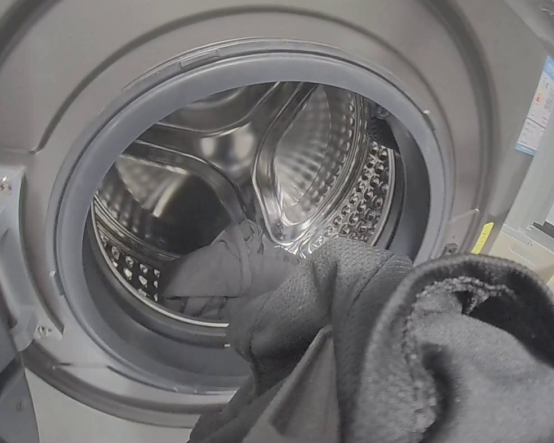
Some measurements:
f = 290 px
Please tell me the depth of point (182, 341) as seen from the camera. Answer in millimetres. 308 millimetres or so.
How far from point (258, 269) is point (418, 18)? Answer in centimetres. Straight line: 36.8 centimetres.
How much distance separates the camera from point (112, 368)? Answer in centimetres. Close to 23.1 centimetres.
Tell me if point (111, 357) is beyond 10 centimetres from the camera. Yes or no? Yes
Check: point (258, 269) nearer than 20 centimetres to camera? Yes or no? No
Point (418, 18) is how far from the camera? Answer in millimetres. I'd estimate 146 millimetres.
